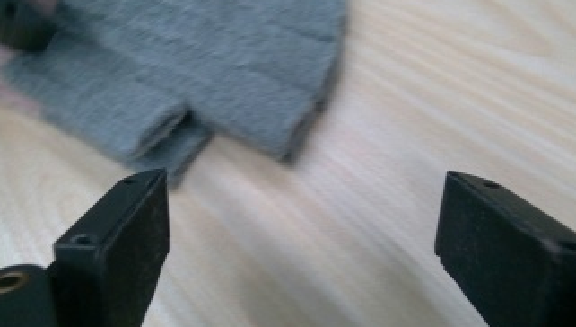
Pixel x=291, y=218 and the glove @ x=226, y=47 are 6.9 cm apart.
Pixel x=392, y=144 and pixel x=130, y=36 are 10.9 cm apart.
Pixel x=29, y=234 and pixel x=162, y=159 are 5.7 cm apart.
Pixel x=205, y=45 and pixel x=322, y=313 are 10.4 cm apart.
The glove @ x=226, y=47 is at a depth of 14.8 cm.
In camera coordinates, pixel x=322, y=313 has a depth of 12.0 cm.
